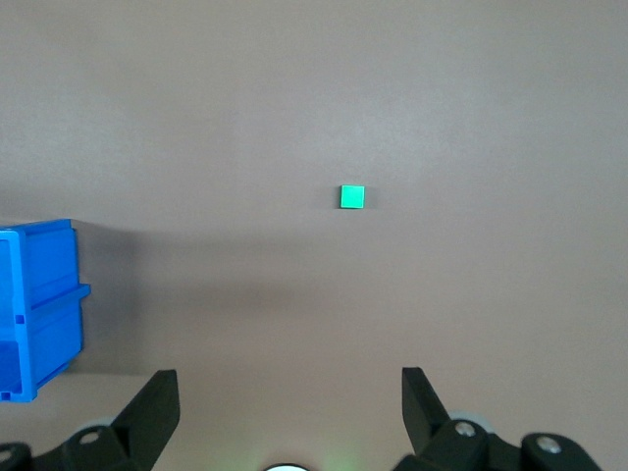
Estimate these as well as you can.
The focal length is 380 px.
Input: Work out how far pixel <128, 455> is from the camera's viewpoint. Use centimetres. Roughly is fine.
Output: Roughly 10 cm.
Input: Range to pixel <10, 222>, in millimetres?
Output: Roughly 655 mm.
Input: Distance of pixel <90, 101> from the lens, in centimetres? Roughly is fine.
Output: That's 62 cm.
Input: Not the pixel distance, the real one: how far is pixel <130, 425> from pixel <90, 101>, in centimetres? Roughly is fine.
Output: Around 66 cm, point to point.
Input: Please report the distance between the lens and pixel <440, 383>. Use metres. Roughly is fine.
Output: Looks like 0.68 m.
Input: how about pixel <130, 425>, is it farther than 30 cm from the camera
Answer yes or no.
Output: No
